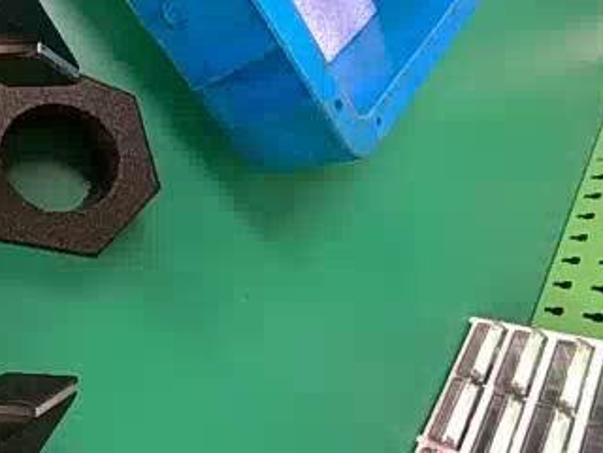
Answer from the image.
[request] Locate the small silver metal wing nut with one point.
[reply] No small silver metal wing nut in view, so I can't say.
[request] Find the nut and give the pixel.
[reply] (134,170)
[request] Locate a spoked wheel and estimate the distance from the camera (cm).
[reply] This photo doesn't show any spoked wheel.
